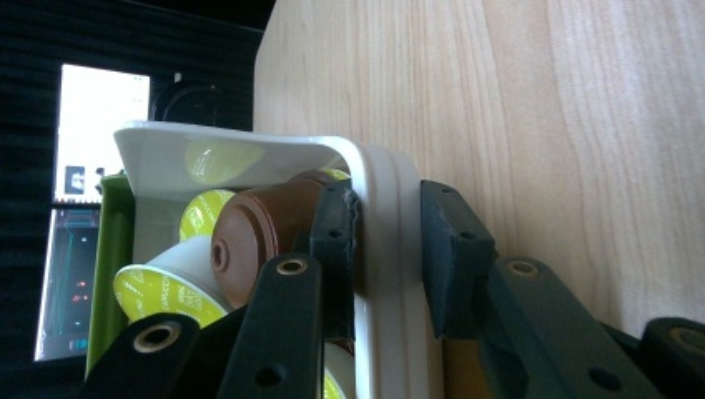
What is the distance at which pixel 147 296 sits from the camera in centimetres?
10.5

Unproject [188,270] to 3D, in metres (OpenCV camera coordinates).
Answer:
(-0.046, 0.020, 0.101)

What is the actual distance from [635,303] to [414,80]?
0.408 feet

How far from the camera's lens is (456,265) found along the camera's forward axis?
0.072m

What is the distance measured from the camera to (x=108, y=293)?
0.168 meters

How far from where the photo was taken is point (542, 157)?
0.109 m

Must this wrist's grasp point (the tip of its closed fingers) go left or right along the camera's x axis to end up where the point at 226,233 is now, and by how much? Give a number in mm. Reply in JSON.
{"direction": "left", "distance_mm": 42}

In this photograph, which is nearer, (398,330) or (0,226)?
(398,330)

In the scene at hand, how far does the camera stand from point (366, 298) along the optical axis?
0.274 feet

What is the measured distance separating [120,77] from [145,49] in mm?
218

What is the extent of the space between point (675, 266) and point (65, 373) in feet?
7.108

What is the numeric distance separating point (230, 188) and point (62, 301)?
1.947 m

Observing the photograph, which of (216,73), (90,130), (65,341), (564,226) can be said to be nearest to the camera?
(564,226)

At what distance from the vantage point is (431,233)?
85 millimetres

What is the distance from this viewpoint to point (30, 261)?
1.609 metres

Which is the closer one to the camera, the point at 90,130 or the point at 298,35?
the point at 298,35

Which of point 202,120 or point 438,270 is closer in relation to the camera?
point 438,270

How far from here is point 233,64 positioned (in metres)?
2.015

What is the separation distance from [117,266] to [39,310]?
1.912 meters

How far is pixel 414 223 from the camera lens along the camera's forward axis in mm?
93

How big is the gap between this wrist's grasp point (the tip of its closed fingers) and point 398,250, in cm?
2.5

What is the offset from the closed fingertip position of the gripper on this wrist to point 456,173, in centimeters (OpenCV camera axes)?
(3.2, -1.8, 3.0)

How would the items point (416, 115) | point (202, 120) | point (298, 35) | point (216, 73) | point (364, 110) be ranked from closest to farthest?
1. point (416, 115)
2. point (364, 110)
3. point (298, 35)
4. point (202, 120)
5. point (216, 73)

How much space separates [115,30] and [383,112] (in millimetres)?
2209

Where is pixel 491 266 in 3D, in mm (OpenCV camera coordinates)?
(28, 13, 72)

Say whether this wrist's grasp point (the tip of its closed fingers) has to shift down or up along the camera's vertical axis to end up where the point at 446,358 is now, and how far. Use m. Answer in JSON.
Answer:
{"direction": "down", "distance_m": 0.052}

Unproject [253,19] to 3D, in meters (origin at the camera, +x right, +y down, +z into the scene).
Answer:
(-0.565, -1.031, 2.046)
